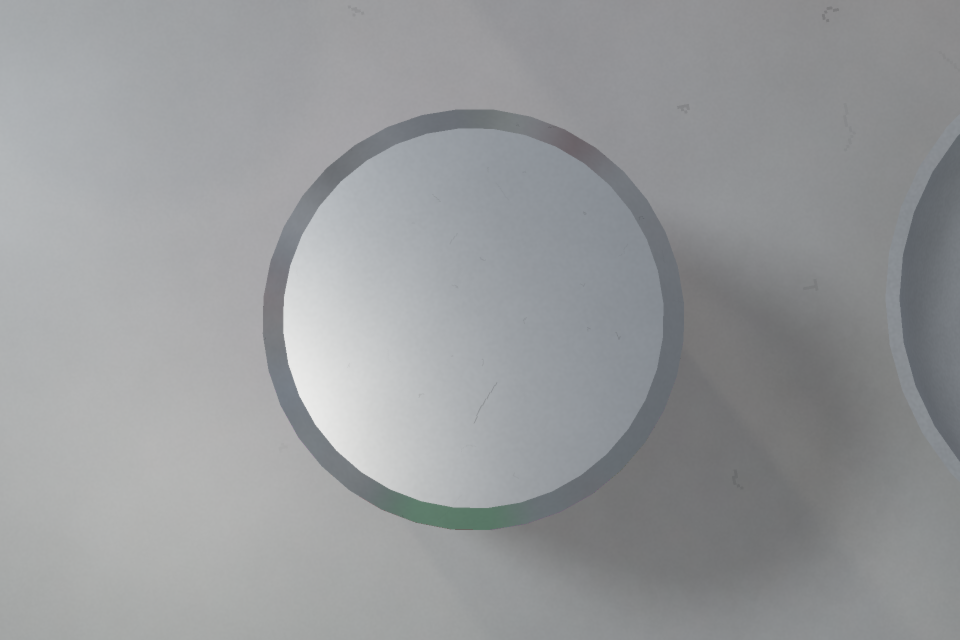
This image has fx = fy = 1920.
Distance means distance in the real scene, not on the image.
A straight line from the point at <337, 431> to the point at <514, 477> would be 3 centimetres long.
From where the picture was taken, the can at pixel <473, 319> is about 33 centimetres away.
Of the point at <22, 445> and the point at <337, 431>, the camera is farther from the point at <22, 445>.
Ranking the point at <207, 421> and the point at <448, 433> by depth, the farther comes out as the point at <207, 421>.
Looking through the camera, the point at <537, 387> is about 33 centimetres away.
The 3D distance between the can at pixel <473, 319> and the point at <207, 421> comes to 13 centimetres.
